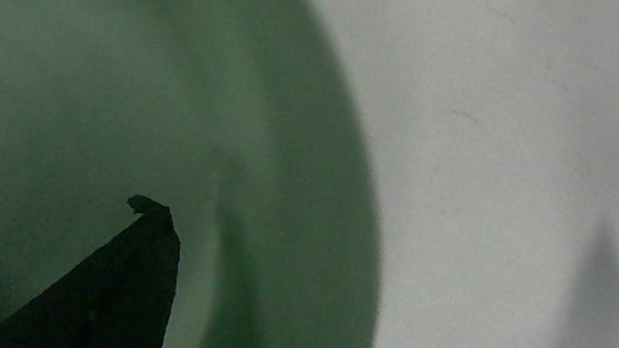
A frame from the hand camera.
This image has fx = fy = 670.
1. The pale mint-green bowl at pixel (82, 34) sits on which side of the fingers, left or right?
For the pale mint-green bowl at pixel (82, 34), it's left.
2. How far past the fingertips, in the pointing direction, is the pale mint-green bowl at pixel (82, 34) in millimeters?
The pale mint-green bowl at pixel (82, 34): 8 millimetres.
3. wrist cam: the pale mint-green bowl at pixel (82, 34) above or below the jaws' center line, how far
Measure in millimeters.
Jog 29 millimetres up.
